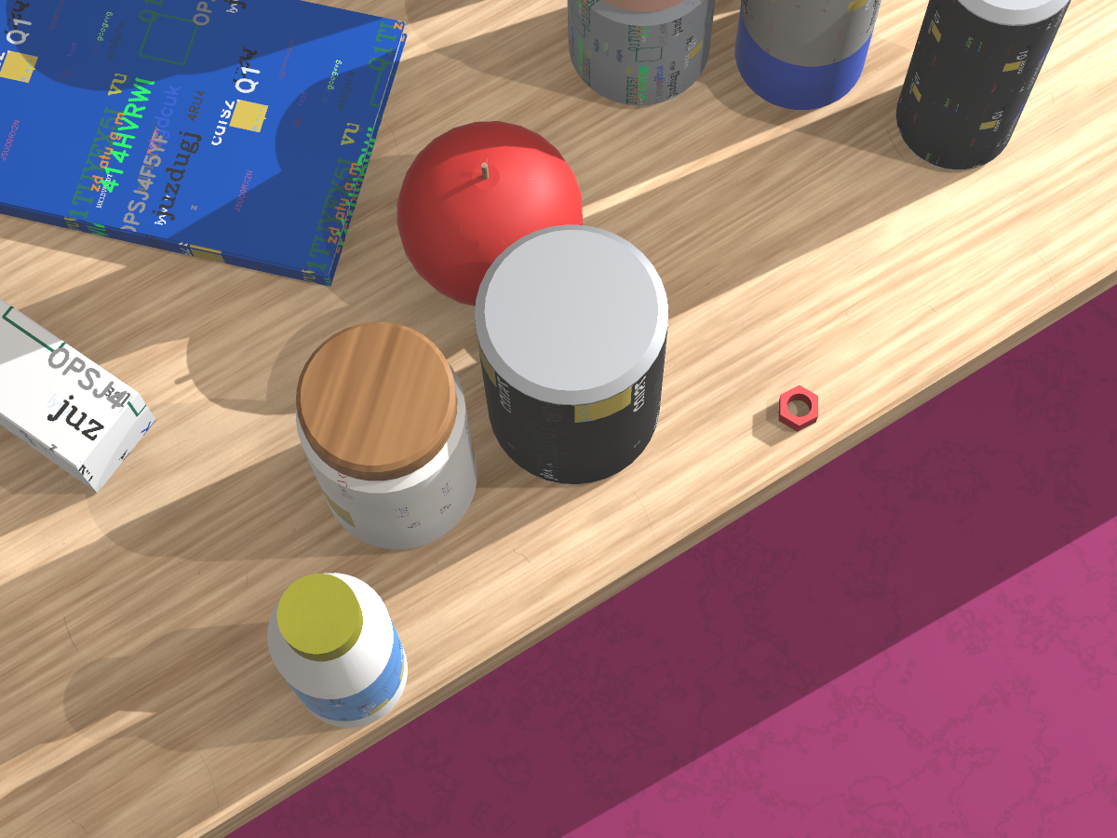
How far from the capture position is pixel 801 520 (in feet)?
5.845

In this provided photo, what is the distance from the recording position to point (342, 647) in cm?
70.7

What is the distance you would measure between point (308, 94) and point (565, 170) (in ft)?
0.456

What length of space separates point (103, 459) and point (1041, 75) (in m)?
0.453

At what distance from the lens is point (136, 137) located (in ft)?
2.869

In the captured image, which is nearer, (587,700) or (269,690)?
(269,690)

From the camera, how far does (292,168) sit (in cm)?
86.8

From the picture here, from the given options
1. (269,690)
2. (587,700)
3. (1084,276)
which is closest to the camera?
(269,690)

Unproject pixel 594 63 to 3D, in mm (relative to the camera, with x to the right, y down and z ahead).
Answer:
(16, -157, 861)

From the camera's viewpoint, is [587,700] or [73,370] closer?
[73,370]

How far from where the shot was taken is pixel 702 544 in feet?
5.825

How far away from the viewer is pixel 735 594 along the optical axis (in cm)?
176.0

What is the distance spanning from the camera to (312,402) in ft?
2.395

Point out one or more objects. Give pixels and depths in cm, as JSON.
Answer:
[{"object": "jar", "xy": [387, 435], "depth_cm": 72.5}, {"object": "bottle", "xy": [338, 649], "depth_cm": 70.6}]

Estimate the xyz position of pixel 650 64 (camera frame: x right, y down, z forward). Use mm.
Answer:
(40, -154, 847)

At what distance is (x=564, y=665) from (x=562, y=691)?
24 mm

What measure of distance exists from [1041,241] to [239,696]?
401 millimetres

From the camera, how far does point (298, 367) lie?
850mm
